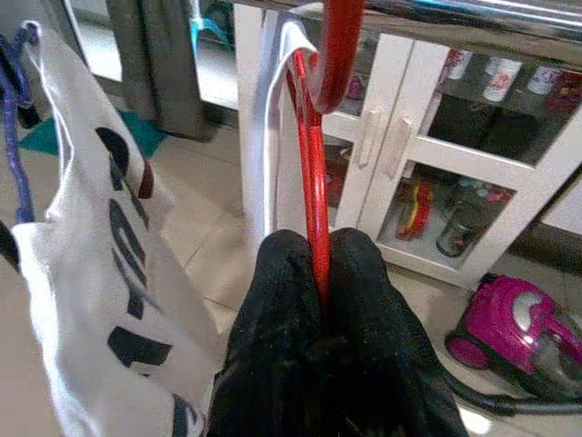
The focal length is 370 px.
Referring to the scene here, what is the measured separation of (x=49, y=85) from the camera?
273 millimetres

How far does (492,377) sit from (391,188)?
0.54 m

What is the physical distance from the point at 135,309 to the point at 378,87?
0.61m

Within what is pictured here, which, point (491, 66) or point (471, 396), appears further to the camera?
point (471, 396)

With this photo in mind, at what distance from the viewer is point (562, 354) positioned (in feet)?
2.60

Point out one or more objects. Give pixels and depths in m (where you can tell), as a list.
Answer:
- red hanger (313, 181)
- pink vacuum cleaner (522, 329): 0.806 m

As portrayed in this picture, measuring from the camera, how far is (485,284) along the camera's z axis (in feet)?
3.07

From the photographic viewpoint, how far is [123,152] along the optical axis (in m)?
0.37

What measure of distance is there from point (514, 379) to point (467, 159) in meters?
0.55

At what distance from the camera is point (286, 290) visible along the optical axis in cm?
6.9

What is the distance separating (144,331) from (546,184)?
76.6cm

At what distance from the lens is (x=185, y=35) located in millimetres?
1127

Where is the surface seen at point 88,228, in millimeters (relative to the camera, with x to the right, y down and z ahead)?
(-137, 9, 246)

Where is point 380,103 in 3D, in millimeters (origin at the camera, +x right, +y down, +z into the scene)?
(176, -221, 733)

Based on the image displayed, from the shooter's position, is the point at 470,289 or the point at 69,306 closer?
the point at 69,306

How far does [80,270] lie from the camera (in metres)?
0.22

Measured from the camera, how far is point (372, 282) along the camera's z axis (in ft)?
0.24

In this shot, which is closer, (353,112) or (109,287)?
(109,287)
